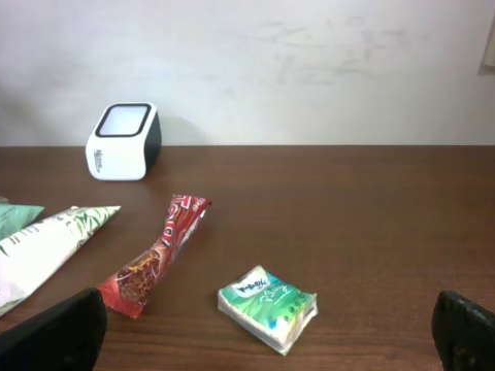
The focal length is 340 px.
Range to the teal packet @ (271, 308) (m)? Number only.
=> 0.269
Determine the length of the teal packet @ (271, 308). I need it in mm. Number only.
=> 68
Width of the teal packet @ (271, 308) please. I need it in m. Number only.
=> 0.048
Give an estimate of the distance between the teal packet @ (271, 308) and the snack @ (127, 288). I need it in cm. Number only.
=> 13.7
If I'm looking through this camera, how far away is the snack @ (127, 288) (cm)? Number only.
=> 30.5
